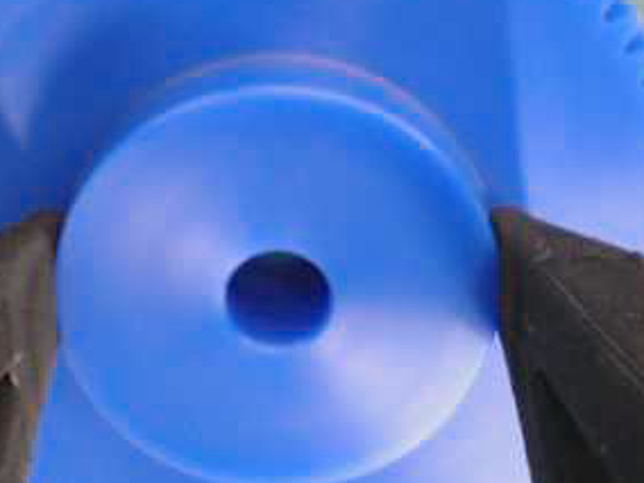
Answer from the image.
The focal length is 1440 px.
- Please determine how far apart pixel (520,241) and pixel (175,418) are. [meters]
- ~0.043 metres.
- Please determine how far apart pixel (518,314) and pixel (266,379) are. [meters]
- ~0.028 metres.
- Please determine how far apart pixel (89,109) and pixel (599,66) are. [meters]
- ~0.058 metres.
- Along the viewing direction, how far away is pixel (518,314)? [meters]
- ~0.156 metres.
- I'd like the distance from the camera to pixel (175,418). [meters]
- ~0.161 metres.
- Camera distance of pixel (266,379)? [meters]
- ~0.159 metres.
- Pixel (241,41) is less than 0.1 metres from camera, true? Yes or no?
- No.
